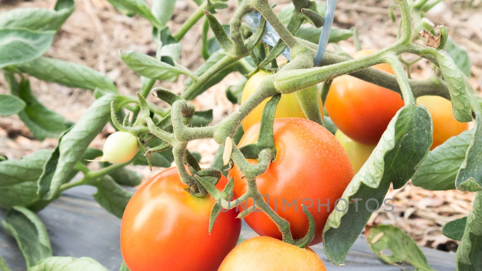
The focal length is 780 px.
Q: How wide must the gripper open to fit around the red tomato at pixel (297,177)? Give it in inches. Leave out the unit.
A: 2.5
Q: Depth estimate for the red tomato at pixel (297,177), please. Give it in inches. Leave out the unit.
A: 15.6
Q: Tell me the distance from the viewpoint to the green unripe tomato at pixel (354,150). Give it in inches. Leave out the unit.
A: 23.9
